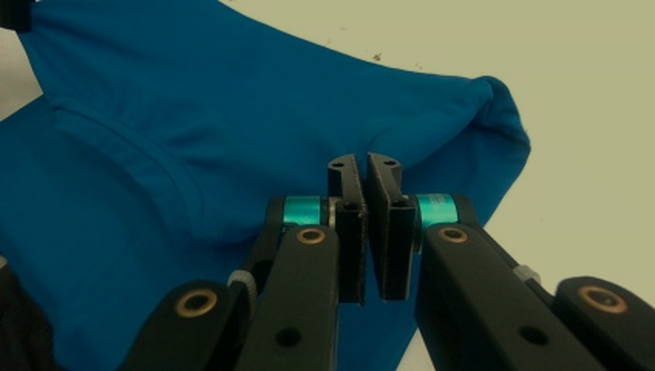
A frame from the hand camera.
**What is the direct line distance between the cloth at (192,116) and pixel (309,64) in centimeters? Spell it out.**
Eight centimetres

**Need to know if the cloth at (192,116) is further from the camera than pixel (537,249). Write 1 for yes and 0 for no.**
1

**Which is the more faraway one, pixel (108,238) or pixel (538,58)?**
Pixel (538,58)

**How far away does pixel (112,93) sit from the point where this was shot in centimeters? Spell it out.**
Twenty-one centimetres

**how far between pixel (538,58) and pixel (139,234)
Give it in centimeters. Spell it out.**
Twenty-seven centimetres

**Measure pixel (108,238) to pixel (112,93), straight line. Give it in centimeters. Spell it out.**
Nine centimetres

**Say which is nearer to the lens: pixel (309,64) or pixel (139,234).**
Pixel (139,234)

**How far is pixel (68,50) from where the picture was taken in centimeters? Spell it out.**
Twenty-two centimetres

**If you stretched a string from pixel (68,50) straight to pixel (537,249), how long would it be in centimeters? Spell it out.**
Thirty centimetres

